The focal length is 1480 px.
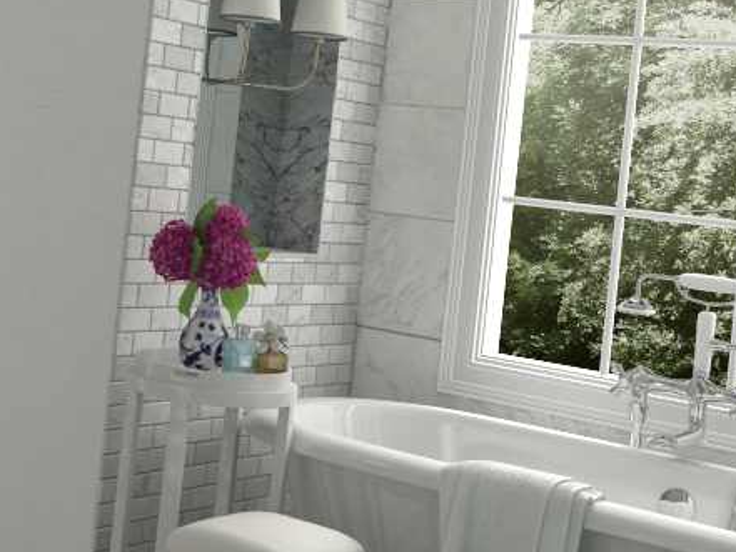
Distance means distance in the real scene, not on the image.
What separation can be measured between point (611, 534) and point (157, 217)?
1.50 meters

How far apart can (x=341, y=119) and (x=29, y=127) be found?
1.09 meters

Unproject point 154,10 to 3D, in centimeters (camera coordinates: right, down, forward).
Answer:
(-58, -72, 396)

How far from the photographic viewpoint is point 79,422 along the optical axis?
13.4 feet

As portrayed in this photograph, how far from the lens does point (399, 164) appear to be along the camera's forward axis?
495cm

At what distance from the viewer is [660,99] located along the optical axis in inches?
388

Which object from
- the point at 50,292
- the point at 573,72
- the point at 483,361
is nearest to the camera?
the point at 50,292

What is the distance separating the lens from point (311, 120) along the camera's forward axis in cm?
480

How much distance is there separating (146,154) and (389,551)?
4.02ft

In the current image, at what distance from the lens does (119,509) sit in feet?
12.9

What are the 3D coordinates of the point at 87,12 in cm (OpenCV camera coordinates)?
(-79, -74, 409)

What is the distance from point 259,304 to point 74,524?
894 millimetres

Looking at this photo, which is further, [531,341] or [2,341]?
[531,341]

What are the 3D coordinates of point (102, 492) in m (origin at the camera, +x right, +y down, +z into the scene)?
(-0.72, 0.59, 4.05)

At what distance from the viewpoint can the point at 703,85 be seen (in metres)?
9.69

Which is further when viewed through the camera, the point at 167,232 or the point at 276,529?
the point at 167,232

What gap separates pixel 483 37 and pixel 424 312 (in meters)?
0.91

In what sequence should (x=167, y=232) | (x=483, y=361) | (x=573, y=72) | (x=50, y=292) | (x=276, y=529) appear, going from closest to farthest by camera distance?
(x=276, y=529) < (x=167, y=232) < (x=50, y=292) < (x=483, y=361) < (x=573, y=72)

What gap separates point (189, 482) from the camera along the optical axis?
4.37 metres

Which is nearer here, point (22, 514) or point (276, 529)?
point (276, 529)

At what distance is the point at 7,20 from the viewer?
4254mm

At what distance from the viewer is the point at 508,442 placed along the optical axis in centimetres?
443

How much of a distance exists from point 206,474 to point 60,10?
4.71 ft
